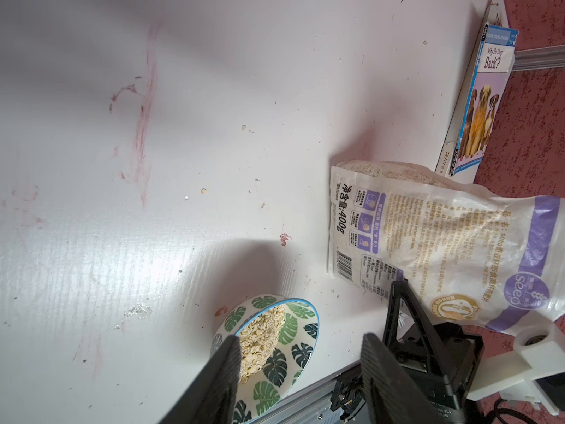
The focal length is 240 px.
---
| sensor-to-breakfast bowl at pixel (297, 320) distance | 263 mm |
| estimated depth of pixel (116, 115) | 155 mm |
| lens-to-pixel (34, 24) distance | 127 mm |
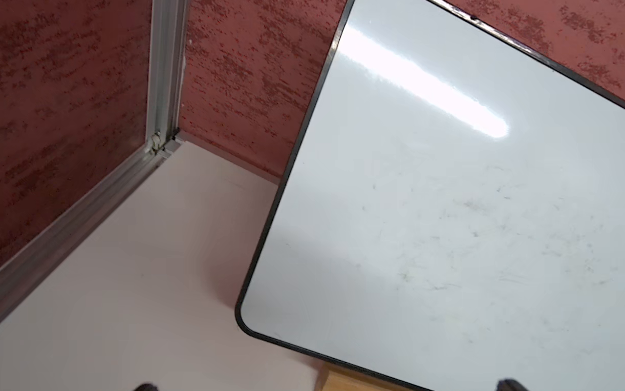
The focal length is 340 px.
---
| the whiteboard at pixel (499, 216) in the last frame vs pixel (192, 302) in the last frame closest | the whiteboard at pixel (499, 216) in the last frame |
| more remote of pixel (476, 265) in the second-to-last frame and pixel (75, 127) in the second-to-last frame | pixel (476, 265) in the second-to-last frame |
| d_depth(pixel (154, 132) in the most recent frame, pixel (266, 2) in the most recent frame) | 110 mm |
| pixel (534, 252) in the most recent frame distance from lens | 299 mm |
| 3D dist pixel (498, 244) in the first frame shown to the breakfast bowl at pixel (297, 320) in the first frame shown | 196 mm |
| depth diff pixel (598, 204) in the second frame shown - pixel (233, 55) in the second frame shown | -192 mm |
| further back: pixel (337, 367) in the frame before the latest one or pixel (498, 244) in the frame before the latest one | pixel (337, 367) in the frame before the latest one |
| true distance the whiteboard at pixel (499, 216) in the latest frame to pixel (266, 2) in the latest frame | 356 mm |
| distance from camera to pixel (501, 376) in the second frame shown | 332 mm |
